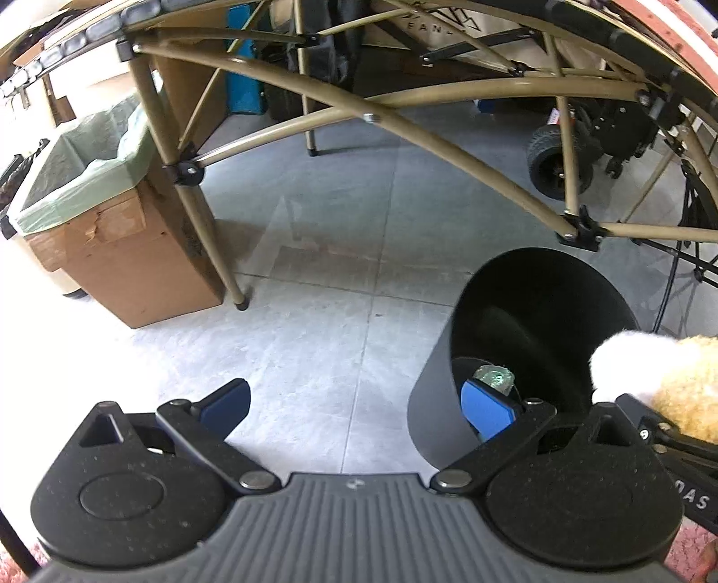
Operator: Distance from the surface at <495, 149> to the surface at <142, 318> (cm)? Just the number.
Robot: 92.9
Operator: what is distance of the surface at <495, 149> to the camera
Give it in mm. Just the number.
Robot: 794
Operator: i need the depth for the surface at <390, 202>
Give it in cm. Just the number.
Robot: 68.5
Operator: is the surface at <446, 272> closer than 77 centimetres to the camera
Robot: Yes.
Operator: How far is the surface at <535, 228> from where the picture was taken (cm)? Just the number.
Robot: 66.2
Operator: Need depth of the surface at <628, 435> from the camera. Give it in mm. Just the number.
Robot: 66
